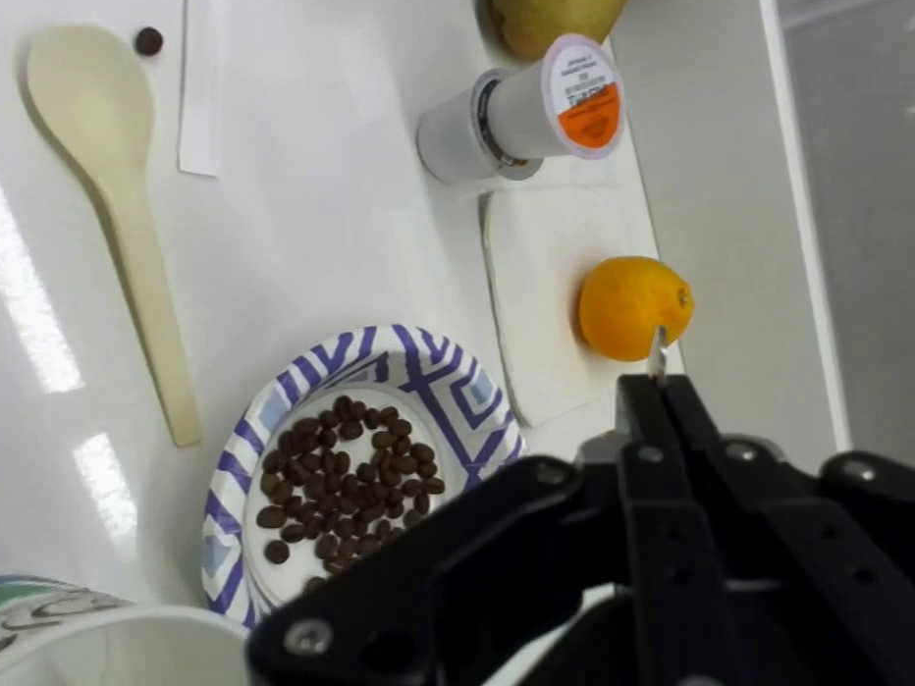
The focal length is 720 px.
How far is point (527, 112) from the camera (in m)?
0.294
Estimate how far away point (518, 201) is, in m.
0.387
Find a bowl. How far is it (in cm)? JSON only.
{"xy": [393, 365], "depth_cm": 30.1}
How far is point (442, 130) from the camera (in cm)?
33.5
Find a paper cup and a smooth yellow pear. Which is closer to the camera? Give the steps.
Paper cup: pixel (23, 630), depth ≈ 14.9 cm
Smooth yellow pear: pixel (542, 7), depth ≈ 35.8 cm
Comparison: 14.9 < 35.8
Answer: paper cup
